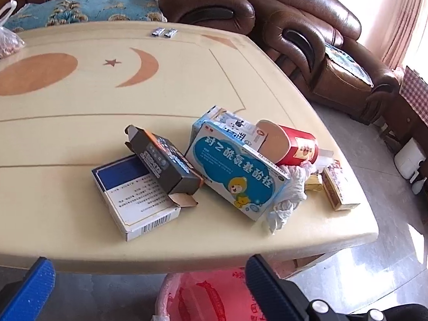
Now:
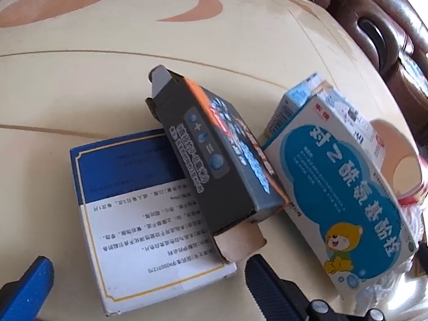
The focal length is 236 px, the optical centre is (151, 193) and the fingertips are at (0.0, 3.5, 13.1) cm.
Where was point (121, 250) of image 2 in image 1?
[127, 205]
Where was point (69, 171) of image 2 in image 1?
[93, 179]
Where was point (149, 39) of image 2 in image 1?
[115, 102]
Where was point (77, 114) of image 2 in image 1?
[86, 154]
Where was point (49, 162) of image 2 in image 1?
[76, 180]
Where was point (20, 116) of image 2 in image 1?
[47, 159]
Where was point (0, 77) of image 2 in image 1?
[20, 135]
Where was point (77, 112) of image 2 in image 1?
[85, 153]
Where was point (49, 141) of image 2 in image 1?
[73, 170]
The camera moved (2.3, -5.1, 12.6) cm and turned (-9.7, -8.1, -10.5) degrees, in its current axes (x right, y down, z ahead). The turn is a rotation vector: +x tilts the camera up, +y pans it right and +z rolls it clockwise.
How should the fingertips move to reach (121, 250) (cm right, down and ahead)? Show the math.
In image 1: (127, 205)
Lens distortion: small
Corrected for the turn = (127, 205) rotated by (9.7, 8.1, 10.5) degrees = (162, 164)
Shift in y = 164 - 250 = -86 px
Pixels from centre = 164 - 193 = -29 px
Depth = (focal length · move down - pixels from centre · move ahead) / shift = (236 · (-5.1) - (-29) · 12.6) / (-86) = (-1203.6 - (-365.4)) / (-86) = -838.2 / (-86) = 9.7 cm
Right of the camera = (x - centre x) · depth / focal length = (121 - 151) · 9.7 / 236 = -1.2 cm
Down from the camera = (y - centre y) · depth / focal length = (250 - 193) · 9.7 / 236 = 2.3 cm
From the fingertips = (right, down, depth) - fingertips = (-1.2, 2.3, 9.7) - (0.0, 3.5, 13.1) = (-1.2, -1.2, -3.4) cm
Between the fingers? no
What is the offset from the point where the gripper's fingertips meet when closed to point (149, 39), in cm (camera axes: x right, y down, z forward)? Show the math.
In image 1: (115, 102)
Lens distortion: too large to triangulate
Depth ≈ 19.8 cm
Right of the camera ≈ -0.1 cm
Down from the camera ≈ -15.3 cm
From the fingertips = (right, down, depth) - fingertips = (-0.1, -15.3, 19.8) - (0.0, 3.5, 13.1) = (-0.1, -18.8, 6.7) cm
Between the fingers? no
